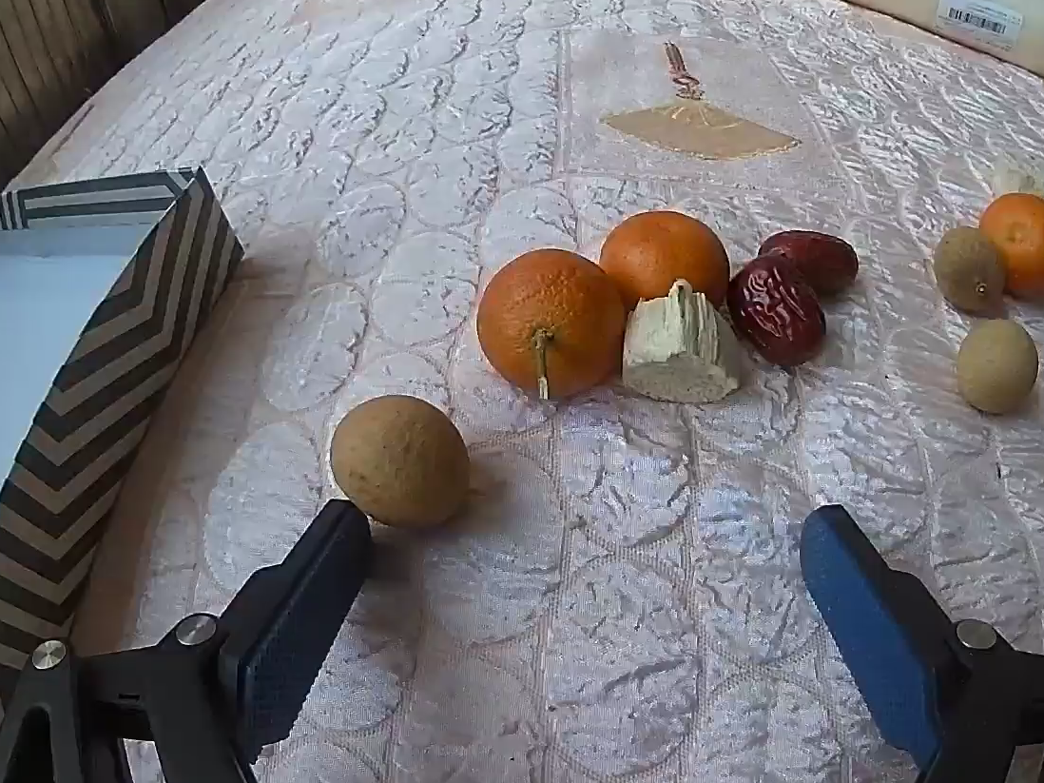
true width of the pale cut chunk (mm): 24
the chevron-patterned box seen at (108,350) / the pink quilted cloth seen at (592,693) distance (mm): 135
